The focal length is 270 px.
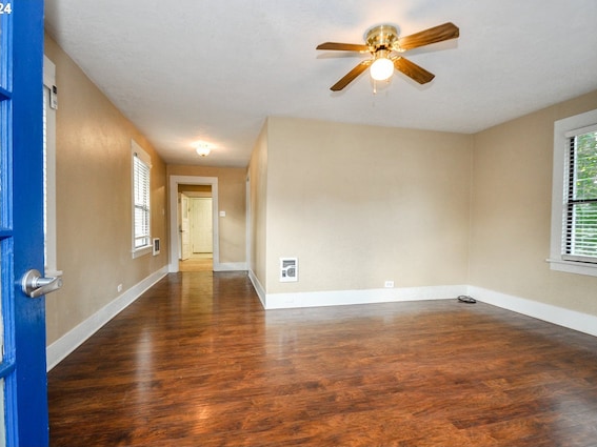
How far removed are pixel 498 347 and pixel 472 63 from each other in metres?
2.54

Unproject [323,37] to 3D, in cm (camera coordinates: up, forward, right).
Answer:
(138, 198, 19)

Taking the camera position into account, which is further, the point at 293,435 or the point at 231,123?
the point at 231,123

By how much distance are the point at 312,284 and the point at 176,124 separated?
2897 millimetres

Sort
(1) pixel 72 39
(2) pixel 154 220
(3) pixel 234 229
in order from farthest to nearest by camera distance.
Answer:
(3) pixel 234 229 → (2) pixel 154 220 → (1) pixel 72 39

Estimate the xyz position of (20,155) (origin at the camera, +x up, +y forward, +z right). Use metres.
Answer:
(0.16, 0.65, -0.67)

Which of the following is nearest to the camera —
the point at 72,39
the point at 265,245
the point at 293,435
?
the point at 293,435

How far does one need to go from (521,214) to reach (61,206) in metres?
4.90

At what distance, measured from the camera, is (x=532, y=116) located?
326 cm

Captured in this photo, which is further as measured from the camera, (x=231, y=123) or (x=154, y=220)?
(x=154, y=220)

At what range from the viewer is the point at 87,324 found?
2559mm

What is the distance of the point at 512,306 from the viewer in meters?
3.46

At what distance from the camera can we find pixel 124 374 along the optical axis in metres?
1.96

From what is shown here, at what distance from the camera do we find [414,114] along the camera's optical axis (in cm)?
333

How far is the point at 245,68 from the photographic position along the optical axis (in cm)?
236

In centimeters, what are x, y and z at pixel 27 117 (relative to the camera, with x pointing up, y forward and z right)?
(26, 67, -67)

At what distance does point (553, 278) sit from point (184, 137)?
5291 millimetres

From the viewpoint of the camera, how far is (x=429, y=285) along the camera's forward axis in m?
3.95

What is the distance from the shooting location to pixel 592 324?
2.70 m

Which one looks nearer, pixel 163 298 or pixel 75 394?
pixel 75 394

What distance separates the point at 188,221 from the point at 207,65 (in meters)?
7.51

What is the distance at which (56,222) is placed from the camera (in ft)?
6.84

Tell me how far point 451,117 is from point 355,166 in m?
1.34
